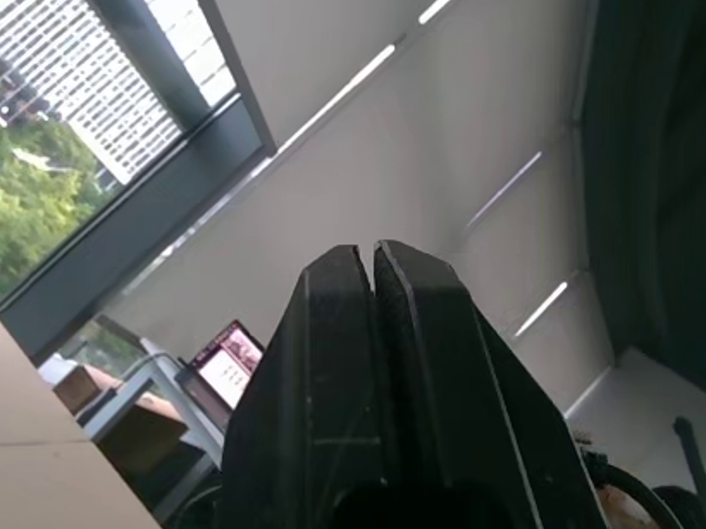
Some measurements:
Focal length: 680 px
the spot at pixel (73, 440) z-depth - 65 cm
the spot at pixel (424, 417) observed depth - 6 cm
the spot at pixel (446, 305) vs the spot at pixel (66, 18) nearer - the spot at pixel (446, 305)
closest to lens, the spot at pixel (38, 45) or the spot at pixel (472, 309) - the spot at pixel (472, 309)
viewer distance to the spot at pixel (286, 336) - 8 cm
